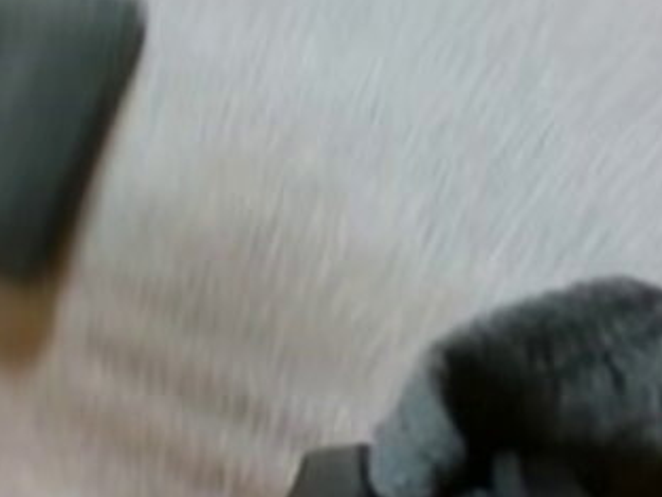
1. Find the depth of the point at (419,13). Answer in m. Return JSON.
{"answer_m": 0.530}
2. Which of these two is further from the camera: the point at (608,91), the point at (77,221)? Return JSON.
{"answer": "point at (77,221)"}
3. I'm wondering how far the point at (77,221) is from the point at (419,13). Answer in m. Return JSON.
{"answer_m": 0.181}
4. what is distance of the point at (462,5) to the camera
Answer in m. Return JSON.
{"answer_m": 0.521}
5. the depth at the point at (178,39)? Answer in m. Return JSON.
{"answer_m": 0.589}
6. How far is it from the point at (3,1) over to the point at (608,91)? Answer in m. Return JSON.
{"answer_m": 0.285}
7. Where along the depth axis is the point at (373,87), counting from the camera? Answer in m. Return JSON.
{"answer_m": 0.531}
